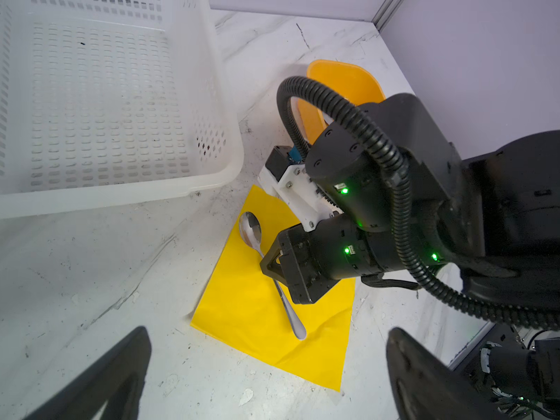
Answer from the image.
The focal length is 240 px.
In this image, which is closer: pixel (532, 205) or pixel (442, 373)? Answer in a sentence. The nearer one is pixel (442, 373).
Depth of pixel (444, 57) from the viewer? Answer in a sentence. The depth is 60.5 centimetres.
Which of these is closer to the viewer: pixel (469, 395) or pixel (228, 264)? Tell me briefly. Pixel (469, 395).
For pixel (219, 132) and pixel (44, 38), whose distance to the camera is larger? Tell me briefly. Pixel (44, 38), I'd say.
